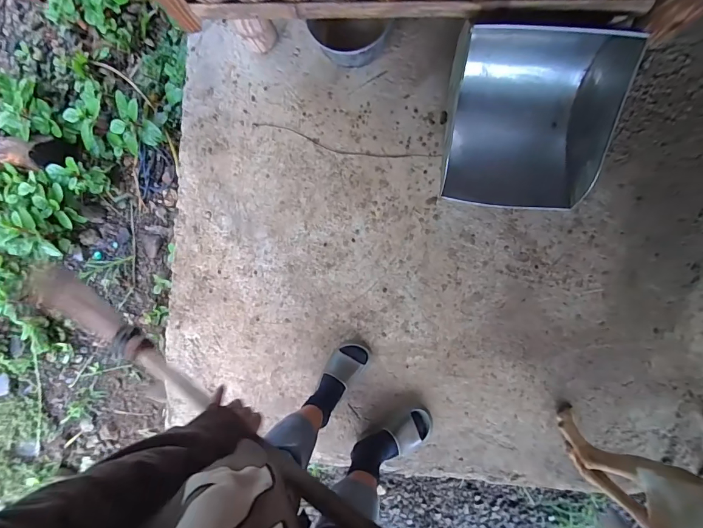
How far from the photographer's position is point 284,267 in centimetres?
114.5

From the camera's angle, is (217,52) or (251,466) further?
(217,52)

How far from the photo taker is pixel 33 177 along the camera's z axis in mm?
1369

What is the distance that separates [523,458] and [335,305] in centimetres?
71.9

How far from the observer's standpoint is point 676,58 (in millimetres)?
1094

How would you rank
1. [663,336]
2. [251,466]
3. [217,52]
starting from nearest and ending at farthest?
[251,466] → [663,336] → [217,52]

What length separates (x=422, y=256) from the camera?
1115 mm

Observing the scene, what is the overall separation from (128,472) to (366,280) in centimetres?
84.1

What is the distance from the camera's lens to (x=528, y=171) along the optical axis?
1081mm

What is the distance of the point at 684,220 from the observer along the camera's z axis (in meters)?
1.075

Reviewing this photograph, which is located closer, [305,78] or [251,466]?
[251,466]

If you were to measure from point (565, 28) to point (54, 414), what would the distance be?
2.191m

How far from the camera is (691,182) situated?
3.501ft

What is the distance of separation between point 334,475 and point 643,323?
1.145 meters

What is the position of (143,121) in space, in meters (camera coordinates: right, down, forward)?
(-0.819, -0.559, 1.405)

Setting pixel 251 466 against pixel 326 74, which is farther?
pixel 326 74

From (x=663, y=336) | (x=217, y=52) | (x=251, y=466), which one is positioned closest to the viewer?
(x=251, y=466)

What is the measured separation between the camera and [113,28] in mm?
1556

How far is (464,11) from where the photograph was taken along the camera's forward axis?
33.07 inches

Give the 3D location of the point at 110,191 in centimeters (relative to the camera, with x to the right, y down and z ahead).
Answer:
(-100.4, -30.0, 148.2)

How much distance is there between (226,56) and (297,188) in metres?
0.495

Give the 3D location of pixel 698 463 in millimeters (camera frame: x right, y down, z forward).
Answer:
(963, 554, 1021)

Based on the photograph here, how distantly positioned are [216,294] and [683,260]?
1.419 metres
